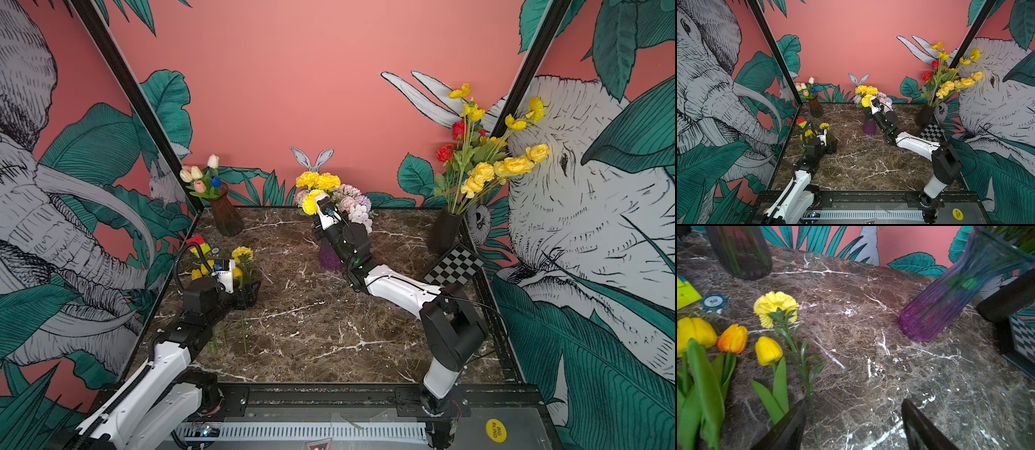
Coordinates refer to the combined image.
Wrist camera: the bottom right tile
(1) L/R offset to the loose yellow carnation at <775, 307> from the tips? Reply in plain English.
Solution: In the left-right direction, the loose yellow carnation at <775, 307> is displaced from the claw by 140 mm to the left.
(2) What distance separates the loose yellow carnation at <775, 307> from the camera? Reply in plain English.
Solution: The distance between the camera and the loose yellow carnation at <775, 307> comes out to 228 mm.
